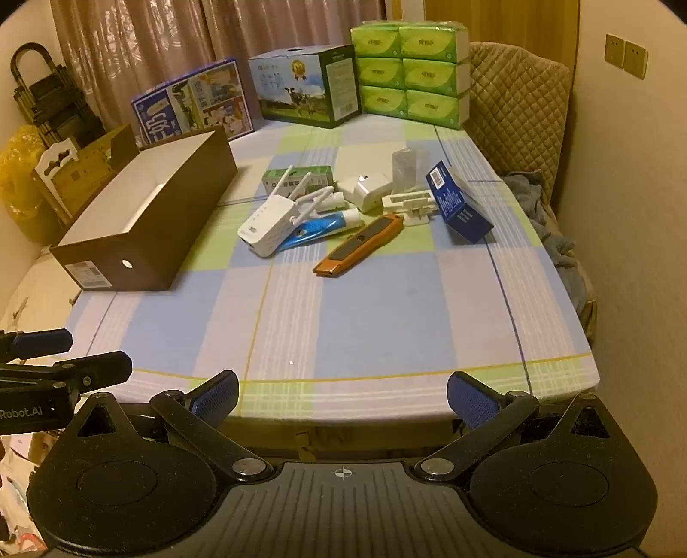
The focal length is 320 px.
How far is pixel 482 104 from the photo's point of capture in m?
0.715

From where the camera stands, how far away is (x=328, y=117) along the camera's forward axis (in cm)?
68.5

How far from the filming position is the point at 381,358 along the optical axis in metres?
0.326

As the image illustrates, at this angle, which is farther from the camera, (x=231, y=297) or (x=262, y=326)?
(x=231, y=297)

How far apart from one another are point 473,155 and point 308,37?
4.174 feet

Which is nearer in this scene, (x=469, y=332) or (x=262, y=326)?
(x=469, y=332)

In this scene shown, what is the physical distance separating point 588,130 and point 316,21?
1.296 meters

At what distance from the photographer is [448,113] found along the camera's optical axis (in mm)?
617

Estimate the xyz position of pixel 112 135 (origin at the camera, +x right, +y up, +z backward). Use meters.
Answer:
(-1.002, 0.699, -1.004)

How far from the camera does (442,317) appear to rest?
0.347 m

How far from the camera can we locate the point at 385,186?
457mm

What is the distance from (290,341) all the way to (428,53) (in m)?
0.641

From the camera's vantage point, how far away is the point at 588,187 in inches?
29.35

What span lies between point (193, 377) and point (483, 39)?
1.034 m

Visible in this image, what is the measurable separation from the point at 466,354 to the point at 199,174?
500 millimetres

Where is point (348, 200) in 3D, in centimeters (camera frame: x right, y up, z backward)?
(0.9, 15.5, -50.9)

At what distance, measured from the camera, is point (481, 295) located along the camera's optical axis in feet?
1.172

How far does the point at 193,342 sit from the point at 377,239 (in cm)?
27.4

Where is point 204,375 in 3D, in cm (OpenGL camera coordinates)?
(-15.8, -9.1, -33.7)

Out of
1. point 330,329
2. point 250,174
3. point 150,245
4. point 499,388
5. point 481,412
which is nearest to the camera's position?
point 481,412

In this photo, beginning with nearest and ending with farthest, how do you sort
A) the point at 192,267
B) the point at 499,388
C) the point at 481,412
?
the point at 481,412, the point at 499,388, the point at 192,267

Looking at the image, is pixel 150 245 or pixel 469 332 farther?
pixel 150 245

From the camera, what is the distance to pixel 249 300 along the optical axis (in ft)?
1.316
